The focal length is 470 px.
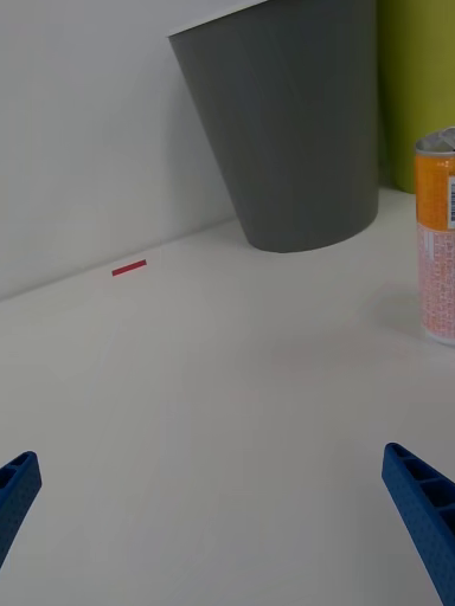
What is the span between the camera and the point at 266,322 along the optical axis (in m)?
0.399

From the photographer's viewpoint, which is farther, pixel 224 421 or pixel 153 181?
pixel 153 181

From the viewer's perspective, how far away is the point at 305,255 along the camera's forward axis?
1.615 ft

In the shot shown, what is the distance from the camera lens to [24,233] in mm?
584

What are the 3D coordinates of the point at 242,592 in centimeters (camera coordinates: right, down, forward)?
(0.7, 13.3, 20.5)

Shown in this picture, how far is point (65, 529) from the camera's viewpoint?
26.0 centimetres

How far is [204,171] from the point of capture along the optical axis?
60.5cm

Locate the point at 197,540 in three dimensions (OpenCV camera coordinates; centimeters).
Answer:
(-1.6, 12.4, 23.4)

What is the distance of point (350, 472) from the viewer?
24.8 cm

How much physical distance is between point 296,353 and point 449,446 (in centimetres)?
13.0

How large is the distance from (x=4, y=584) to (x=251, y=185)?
15.42 inches

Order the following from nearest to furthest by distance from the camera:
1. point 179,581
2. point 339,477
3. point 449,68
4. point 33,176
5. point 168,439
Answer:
point 179,581 < point 339,477 < point 168,439 < point 449,68 < point 33,176

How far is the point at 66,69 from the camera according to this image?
521mm

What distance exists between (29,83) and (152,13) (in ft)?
0.509

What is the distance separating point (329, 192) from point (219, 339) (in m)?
0.191

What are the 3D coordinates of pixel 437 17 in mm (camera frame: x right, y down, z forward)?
(190, -258, 437)

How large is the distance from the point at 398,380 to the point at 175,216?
0.403 meters

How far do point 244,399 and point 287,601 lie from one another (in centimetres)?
14.0

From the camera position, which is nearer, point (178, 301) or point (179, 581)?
point (179, 581)

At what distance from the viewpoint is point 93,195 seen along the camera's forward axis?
0.584 m

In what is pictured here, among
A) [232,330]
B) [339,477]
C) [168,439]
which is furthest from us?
[232,330]

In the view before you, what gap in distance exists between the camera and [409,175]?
1.808 feet
